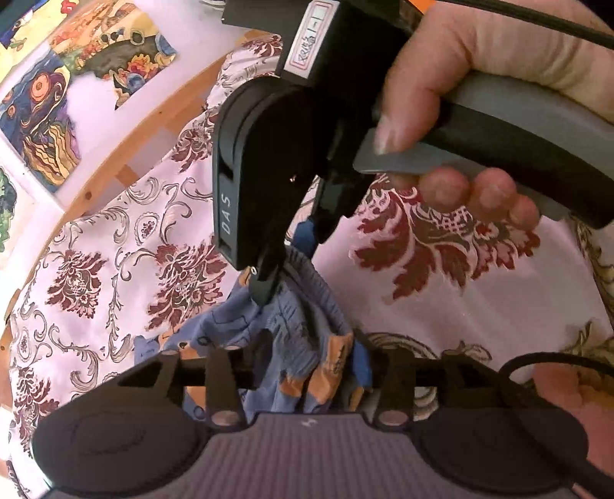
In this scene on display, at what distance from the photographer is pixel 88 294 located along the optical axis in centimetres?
41.7

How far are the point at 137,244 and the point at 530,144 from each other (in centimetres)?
52.3

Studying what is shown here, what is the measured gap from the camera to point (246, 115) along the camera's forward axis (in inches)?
3.07

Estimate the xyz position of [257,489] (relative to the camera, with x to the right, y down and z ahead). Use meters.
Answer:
(-0.009, 0.038, 0.037)

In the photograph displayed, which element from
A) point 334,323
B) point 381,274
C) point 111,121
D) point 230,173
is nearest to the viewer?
point 230,173

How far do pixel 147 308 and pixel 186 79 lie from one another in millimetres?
658

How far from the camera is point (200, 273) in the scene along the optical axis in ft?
1.089

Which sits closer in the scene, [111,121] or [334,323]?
[334,323]

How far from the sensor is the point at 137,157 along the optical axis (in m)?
0.603

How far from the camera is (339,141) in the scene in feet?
0.347

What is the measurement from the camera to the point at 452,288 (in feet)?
0.547

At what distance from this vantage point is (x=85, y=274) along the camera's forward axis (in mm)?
427

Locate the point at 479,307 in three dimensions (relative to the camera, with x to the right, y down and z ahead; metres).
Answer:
(0.104, 0.025, 0.151)

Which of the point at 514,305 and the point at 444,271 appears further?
the point at 444,271

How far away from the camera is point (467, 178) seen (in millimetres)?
89

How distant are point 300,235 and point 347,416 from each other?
0.135m

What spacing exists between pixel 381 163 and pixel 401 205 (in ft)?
0.392
